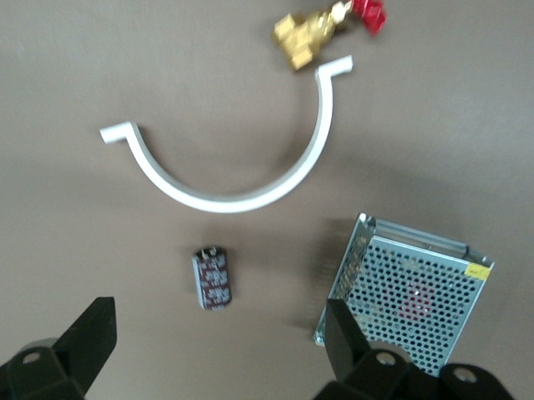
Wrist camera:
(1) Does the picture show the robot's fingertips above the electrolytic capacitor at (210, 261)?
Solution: No.
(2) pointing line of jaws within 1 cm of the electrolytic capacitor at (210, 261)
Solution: No.
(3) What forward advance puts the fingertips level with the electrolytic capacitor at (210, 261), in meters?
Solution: About 0.130 m along the axis.
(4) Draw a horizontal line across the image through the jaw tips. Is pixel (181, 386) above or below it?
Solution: In the image, pixel (181, 386) is below the jaw tips.
